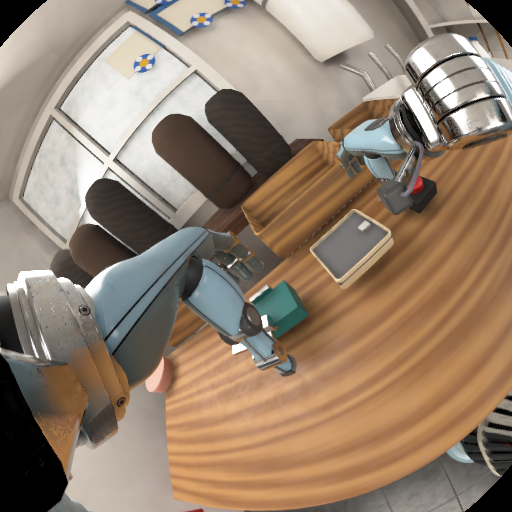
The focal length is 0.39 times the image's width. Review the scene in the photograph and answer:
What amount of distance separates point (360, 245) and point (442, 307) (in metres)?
0.211

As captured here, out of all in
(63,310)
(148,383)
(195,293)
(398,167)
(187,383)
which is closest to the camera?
(63,310)

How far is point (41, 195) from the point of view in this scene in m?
0.811

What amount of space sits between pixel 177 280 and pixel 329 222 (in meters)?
0.573

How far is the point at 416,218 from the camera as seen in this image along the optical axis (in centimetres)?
36.7

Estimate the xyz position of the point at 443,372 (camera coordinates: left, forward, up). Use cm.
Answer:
(-30.2, 17.7, -18.7)

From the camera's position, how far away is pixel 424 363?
0.212m

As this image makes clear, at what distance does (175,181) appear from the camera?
1106mm

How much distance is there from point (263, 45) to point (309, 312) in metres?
1.543

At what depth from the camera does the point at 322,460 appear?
208 mm

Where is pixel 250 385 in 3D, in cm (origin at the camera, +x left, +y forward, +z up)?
(1.4, 42.5, -32.3)

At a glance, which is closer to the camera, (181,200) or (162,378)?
(162,378)

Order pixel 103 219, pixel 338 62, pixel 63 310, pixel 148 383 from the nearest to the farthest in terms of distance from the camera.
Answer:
pixel 63 310, pixel 148 383, pixel 103 219, pixel 338 62

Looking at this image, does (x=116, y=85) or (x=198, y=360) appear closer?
(x=198, y=360)

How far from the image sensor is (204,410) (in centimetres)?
45.3

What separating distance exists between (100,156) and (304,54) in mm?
1511

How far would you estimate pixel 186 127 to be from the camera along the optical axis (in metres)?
0.688

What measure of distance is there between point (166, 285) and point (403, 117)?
0.686 ft

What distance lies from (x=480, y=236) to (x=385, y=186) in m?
0.388

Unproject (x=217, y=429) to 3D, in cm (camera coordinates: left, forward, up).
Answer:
(10.3, 38.4, -46.6)

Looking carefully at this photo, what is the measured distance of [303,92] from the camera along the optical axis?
1007 millimetres

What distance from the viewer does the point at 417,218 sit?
36.4 centimetres

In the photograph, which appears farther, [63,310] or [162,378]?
[162,378]
